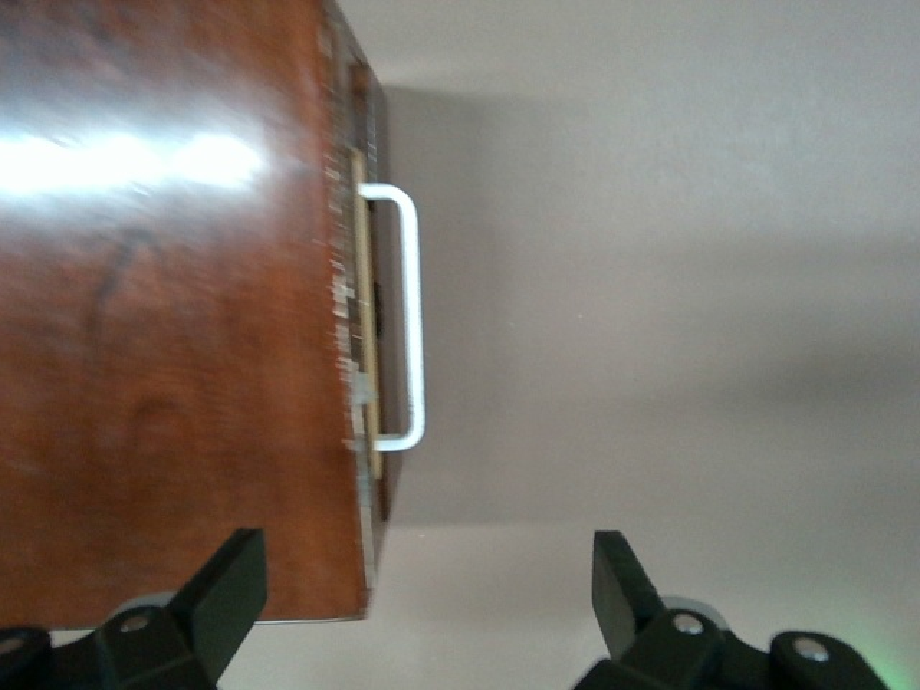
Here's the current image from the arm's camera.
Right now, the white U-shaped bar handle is 23.1 centimetres from the gripper tips.
